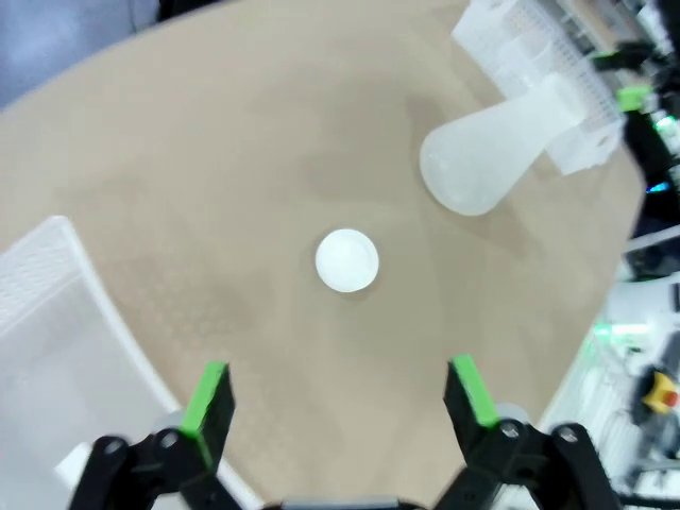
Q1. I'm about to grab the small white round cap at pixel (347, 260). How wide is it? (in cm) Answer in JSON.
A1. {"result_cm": 5.5}

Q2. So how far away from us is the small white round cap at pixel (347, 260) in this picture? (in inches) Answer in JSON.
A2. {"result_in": 12.7}

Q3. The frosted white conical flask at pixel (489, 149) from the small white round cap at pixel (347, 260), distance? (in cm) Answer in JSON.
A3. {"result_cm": 16.5}

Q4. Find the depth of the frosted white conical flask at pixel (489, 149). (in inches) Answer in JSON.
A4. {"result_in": 12.7}

